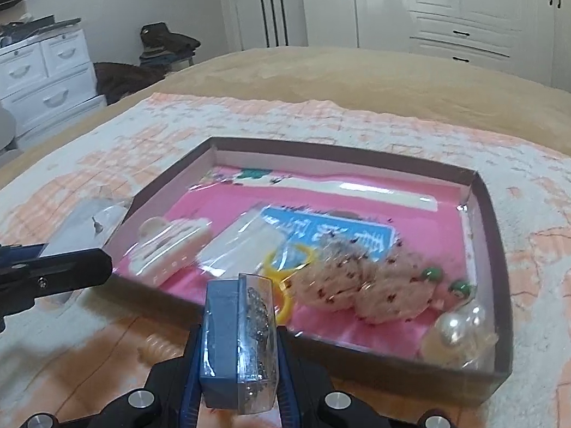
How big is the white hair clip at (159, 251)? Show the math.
Physical size ≈ 5.2 cm
Edge pixels: (130, 251), (196, 253)
Size in pixels = sqrt((196 - 130)^2 + (253 - 251)^2) = 66 px
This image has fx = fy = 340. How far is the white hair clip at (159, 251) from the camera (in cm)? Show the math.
Depth = focal length * physical size / size in pixels = 340 * 5.2 / 66 = 26.8 cm
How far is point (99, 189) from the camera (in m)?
0.390
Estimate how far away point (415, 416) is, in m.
0.150
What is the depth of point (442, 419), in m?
0.065
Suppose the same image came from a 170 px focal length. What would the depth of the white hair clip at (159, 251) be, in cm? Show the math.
Depth = focal length * physical size / size in pixels = 170 * 5.2 / 66 = 13.4 cm
